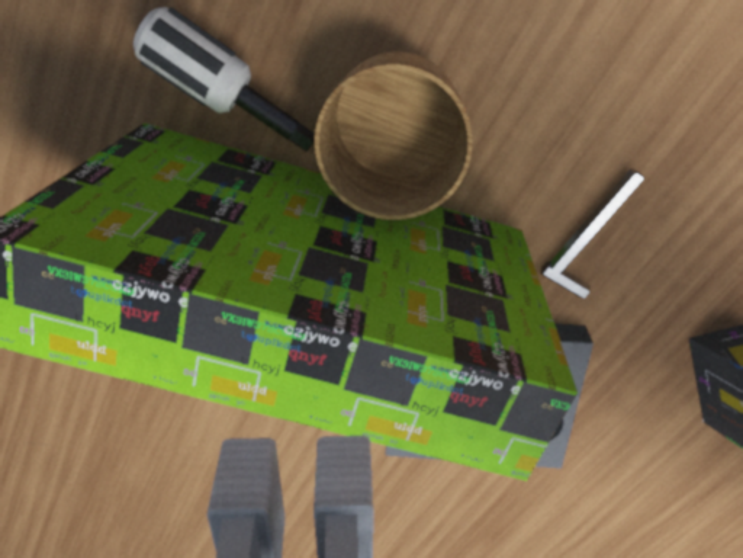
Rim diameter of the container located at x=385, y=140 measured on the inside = 59 mm
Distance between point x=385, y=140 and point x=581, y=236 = 107 mm
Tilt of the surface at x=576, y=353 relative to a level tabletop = 0°
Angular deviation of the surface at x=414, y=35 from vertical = 90°
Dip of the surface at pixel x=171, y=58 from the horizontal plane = 8°
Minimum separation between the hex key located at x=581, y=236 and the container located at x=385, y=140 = 75 mm
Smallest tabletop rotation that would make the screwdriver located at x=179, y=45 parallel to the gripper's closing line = 35°
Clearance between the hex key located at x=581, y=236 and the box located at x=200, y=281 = 17 mm
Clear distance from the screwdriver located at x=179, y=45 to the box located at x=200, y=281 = 13 mm
